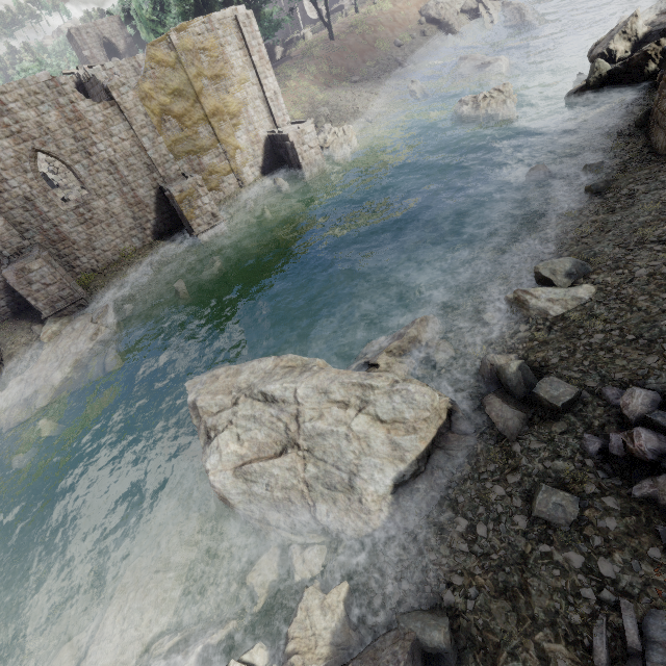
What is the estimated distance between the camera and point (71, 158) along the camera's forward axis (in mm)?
19500

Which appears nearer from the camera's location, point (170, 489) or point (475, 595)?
point (475, 595)

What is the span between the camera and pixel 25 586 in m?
10.8

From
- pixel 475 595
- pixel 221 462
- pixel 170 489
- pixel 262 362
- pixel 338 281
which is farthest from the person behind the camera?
pixel 338 281

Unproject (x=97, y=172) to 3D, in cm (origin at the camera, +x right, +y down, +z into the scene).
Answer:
(-1447, -987, 2044)

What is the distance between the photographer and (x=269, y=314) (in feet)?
55.3

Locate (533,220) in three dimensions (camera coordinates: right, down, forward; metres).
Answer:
(8.15, -4.60, 13.55)

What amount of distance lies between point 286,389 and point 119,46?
54.4 meters

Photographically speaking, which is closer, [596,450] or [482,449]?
[596,450]

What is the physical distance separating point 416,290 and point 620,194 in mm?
7696

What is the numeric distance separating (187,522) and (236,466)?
3.61m

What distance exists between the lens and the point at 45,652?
363 inches

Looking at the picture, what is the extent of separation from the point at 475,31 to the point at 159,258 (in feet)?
157

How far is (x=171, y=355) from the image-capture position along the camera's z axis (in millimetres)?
16688

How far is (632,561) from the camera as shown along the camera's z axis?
205 inches

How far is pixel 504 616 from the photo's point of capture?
5.53m

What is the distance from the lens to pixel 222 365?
1381 cm

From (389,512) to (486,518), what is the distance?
6.69 feet

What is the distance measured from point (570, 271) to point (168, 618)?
48.2 feet

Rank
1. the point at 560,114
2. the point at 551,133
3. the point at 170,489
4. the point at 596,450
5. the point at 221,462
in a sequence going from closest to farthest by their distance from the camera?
the point at 596,450 < the point at 221,462 < the point at 170,489 < the point at 551,133 < the point at 560,114

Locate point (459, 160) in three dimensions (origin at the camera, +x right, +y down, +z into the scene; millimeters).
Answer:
(7813, -10643, 20578)

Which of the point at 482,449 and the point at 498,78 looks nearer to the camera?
the point at 482,449

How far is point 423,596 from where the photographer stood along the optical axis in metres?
6.30
